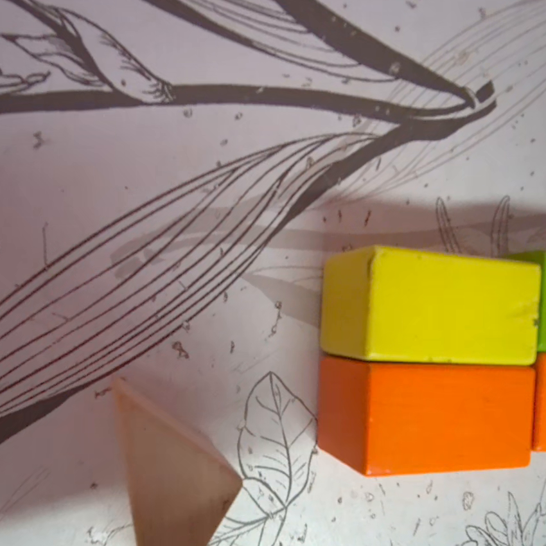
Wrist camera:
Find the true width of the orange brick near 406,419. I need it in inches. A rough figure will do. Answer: approx. 1 in
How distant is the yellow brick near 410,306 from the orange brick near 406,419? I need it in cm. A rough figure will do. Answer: approx. 3 cm
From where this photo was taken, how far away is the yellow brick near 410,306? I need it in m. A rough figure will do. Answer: approx. 0.12 m
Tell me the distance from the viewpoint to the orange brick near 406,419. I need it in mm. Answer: approx. 123 mm
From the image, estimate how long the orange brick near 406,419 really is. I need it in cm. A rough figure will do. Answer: approx. 7 cm
